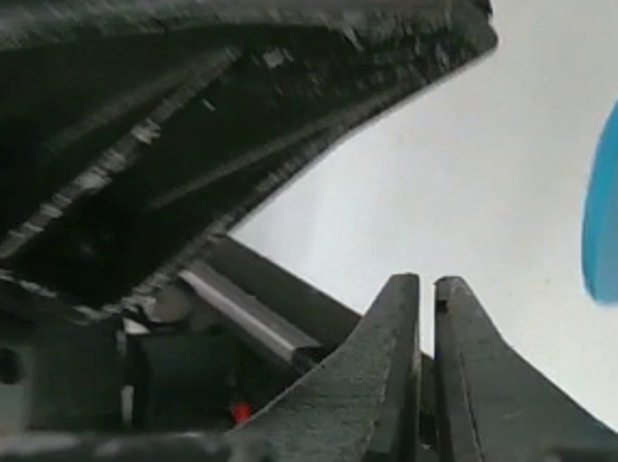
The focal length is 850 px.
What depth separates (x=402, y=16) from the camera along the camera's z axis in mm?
118

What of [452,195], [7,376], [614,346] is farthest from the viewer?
[452,195]

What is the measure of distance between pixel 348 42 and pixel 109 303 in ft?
0.195

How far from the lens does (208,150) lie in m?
0.136

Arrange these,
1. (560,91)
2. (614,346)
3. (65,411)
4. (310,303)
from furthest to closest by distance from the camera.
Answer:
(310,303) > (65,411) > (560,91) > (614,346)

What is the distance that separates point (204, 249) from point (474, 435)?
0.071 m

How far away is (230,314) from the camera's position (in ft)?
1.773

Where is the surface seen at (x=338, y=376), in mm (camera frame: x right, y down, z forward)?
(4, 17, 100)

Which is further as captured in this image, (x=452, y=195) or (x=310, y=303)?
(x=310, y=303)

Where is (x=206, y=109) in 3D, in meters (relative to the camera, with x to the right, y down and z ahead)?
(-0.015, -0.018, 0.129)

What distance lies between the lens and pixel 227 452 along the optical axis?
39 millimetres

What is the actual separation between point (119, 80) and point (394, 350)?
0.177 feet

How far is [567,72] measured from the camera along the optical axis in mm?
347

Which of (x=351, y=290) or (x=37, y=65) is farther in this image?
(x=351, y=290)

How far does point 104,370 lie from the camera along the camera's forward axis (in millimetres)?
459

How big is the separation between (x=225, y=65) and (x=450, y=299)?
0.048m

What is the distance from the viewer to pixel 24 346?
147 mm

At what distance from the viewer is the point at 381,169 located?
44.2cm

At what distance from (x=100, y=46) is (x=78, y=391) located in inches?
14.08

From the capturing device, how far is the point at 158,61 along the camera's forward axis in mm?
120

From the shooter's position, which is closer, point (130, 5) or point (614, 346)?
point (130, 5)

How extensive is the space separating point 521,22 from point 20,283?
289 mm

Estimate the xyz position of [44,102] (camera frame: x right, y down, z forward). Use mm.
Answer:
(-37, -18, 125)
